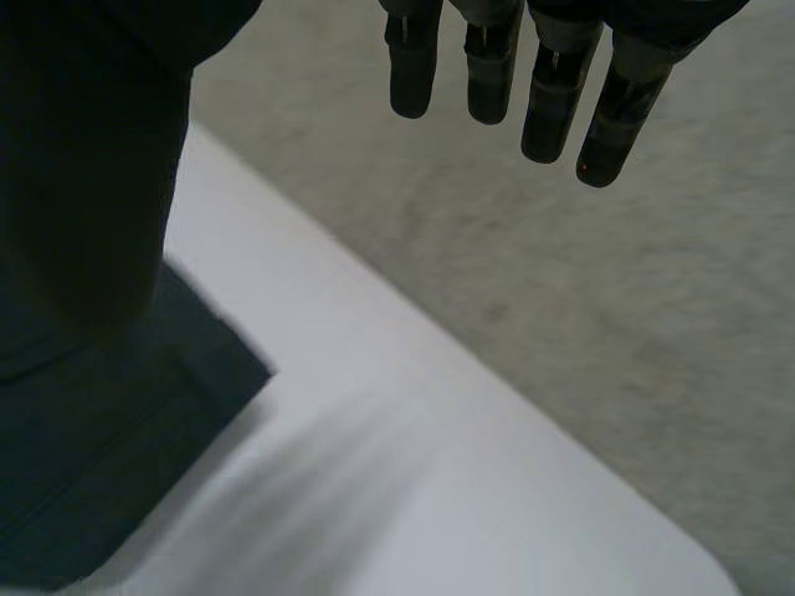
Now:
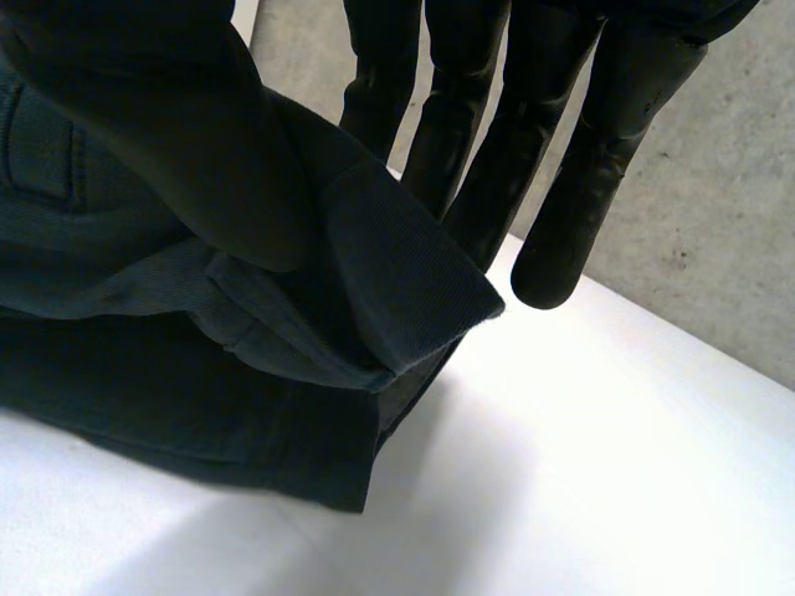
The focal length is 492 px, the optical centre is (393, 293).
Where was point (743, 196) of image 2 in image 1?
[544, 271]
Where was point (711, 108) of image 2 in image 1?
[530, 197]
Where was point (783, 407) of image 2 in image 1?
[542, 441]
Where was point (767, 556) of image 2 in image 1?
[462, 561]
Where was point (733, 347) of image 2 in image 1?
[524, 387]
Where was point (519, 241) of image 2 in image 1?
[374, 275]
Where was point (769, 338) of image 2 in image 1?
[549, 384]
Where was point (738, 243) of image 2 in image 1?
[537, 307]
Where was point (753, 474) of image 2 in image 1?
[486, 498]
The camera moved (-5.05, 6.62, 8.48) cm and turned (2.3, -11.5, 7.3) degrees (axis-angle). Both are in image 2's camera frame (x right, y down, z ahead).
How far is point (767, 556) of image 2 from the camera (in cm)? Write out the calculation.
In image 1: (462, 561)
Lens distortion: small
Corrected for the turn = (462, 561) rotated by (-2.3, 11.5, -7.3) degrees = (608, 585)
Shift in x = 608 - 767 = -159 px
Pixels from centre = 608 - 393 = 215 px
Depth = (focal length * move right - pixels from centre * move ahead) / shift = (492 * (-5.05) - 215 * 8.48) / (-159) = (-2484.6 - 1823.2) / (-159) = -4307.8 / (-159) = 27.1 cm
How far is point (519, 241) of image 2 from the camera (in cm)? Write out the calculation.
In image 1: (374, 275)
Lens distortion: small
Corrected for the turn = (374, 275) rotated by (-2.3, 11.5, -7.3) degrees = (472, 291)
Shift in y = 291 - 241 = 50 px
Pixels from centre = 291 - 293 = -2 px
Depth = (focal length * move down - pixels from centre * move ahead) / shift = (492 * 6.62 - (-2) * 8.48) / 50 = (3257.04 - (-16.96)) / 50 = 3274 / 50 = 65.5 cm
